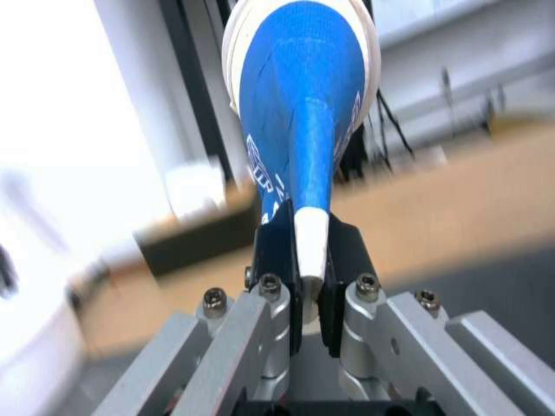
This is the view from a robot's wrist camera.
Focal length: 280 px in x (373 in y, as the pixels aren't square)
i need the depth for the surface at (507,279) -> 28.2cm.
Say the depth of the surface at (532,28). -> 204.8cm.
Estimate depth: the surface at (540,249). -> 29.5cm.
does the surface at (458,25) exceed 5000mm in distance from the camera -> No.
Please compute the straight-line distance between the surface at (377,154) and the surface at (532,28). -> 126.8cm.
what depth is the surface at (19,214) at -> 66.3cm.
